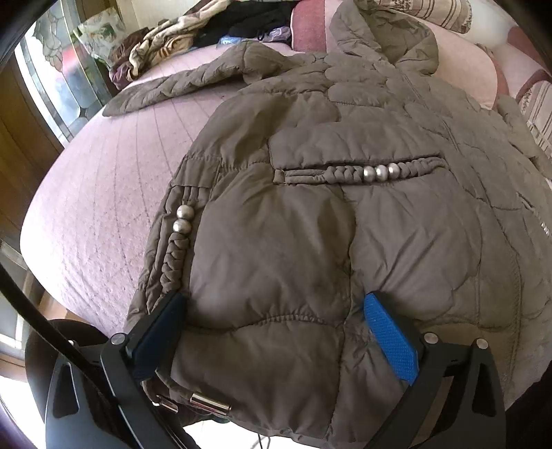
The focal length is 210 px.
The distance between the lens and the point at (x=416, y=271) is 82 mm.
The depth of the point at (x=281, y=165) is 121 mm.
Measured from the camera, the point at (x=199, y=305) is 88 mm away.
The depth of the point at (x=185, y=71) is 309 mm.
